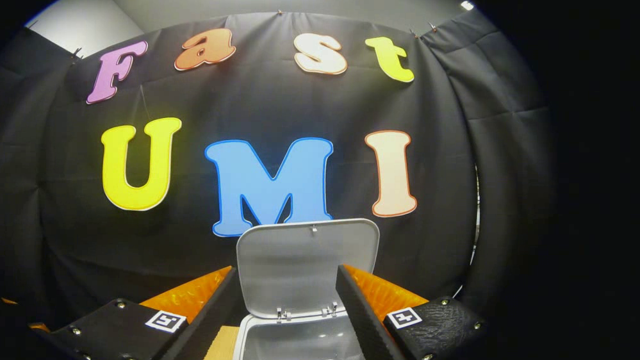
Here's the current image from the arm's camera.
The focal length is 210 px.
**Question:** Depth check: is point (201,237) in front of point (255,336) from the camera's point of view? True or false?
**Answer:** False

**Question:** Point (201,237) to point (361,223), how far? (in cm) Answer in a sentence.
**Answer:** The Euclidean distance from point (201,237) to point (361,223) measures 44.5 centimetres.

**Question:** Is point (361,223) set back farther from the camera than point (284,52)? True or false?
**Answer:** False

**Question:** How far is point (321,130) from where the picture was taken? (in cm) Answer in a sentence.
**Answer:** The camera's distance to point (321,130) comes out to 57.7 centimetres.

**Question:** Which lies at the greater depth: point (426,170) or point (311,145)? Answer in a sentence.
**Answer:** When point (426,170) and point (311,145) are compared by camera distance, the farther is point (426,170).

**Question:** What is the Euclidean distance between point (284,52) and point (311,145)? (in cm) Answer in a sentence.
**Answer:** The Euclidean distance from point (284,52) to point (311,145) measures 38.6 centimetres.

